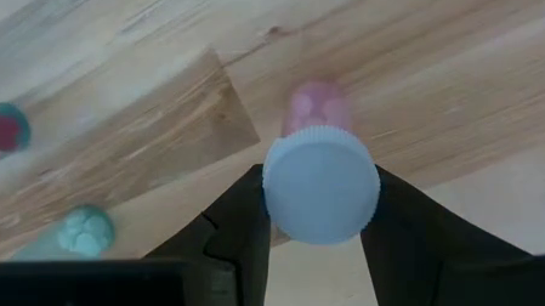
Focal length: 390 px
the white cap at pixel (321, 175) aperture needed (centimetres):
2.5
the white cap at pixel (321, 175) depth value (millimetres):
86
